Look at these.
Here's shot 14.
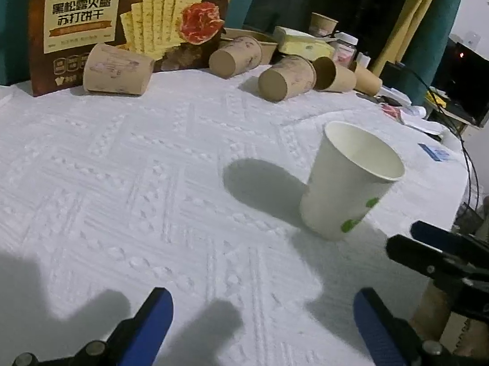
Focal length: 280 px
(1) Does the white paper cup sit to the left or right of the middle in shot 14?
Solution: Right.
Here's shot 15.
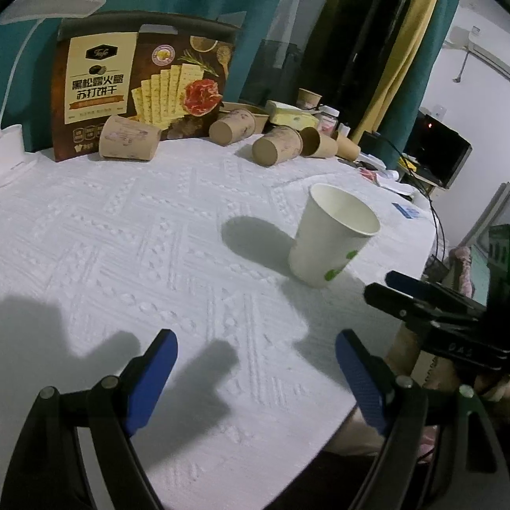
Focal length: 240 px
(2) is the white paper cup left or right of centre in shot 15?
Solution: Right.
